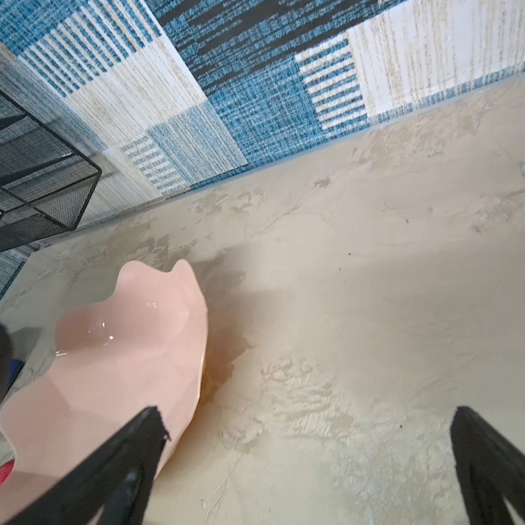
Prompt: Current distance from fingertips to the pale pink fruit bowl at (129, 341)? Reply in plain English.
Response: The distance separating the pale pink fruit bowl from the fingertips is 33.9 cm.

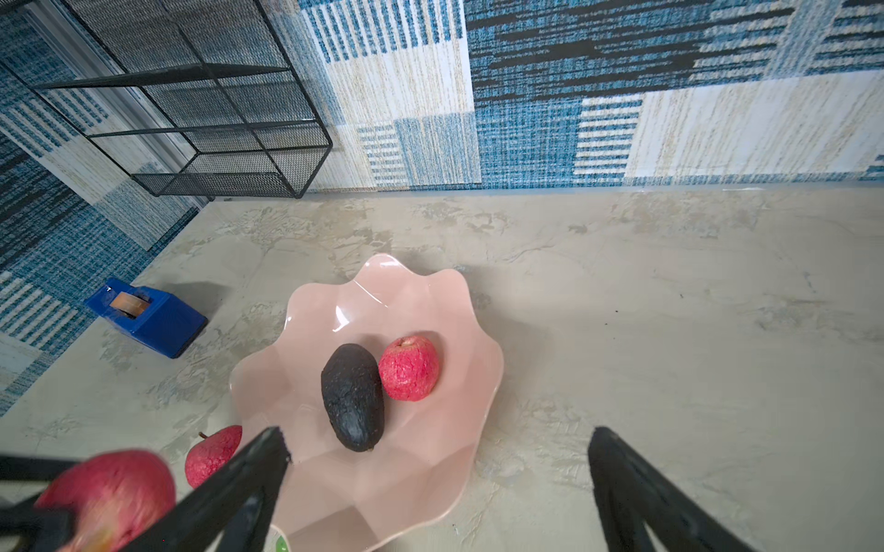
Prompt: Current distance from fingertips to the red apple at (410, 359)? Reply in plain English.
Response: The distance separating the red apple at (410, 359) from the fingertips is 18.4 cm.

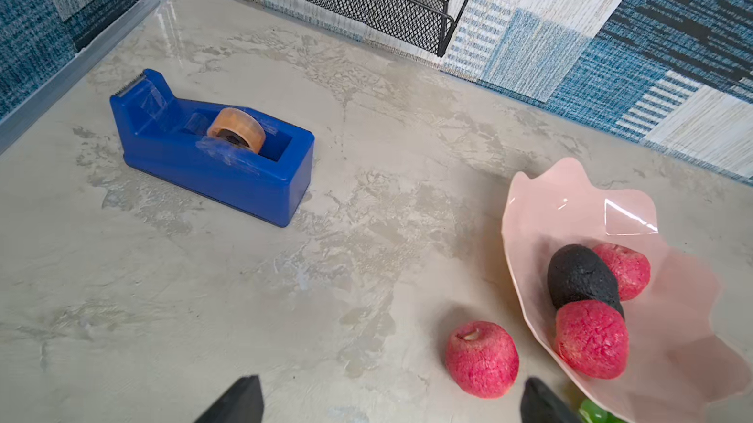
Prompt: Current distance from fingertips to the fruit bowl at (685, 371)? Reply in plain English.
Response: The distance separating the fruit bowl from the fingertips is 34.6 cm.

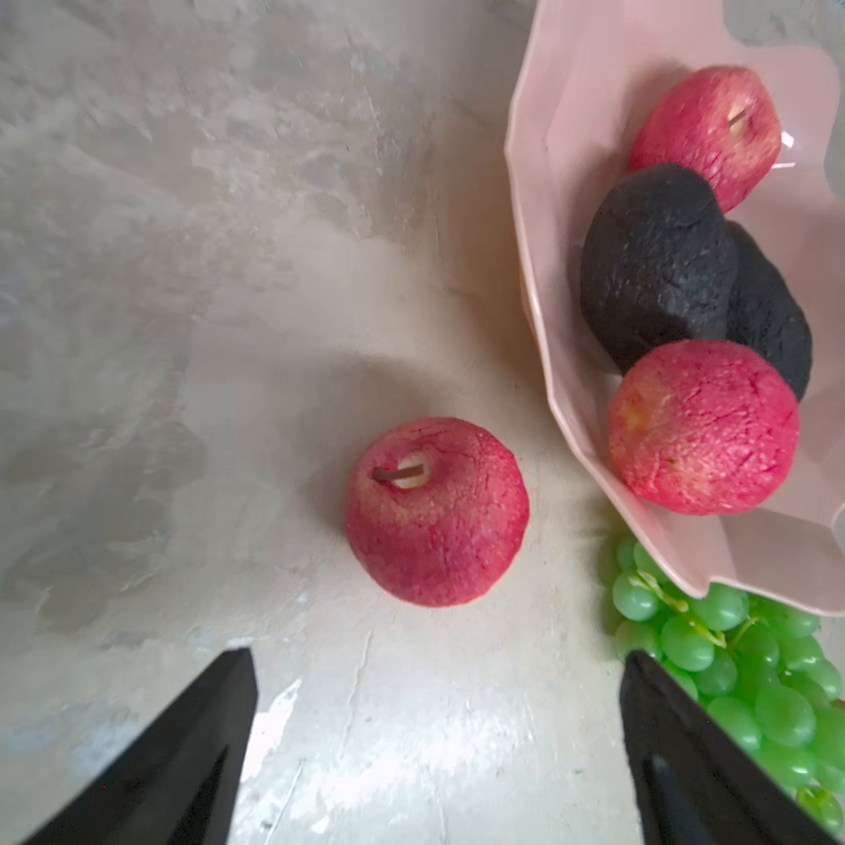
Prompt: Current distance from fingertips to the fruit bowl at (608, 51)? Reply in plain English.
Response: The distance separating the fruit bowl from the fingertips is 22.9 cm.

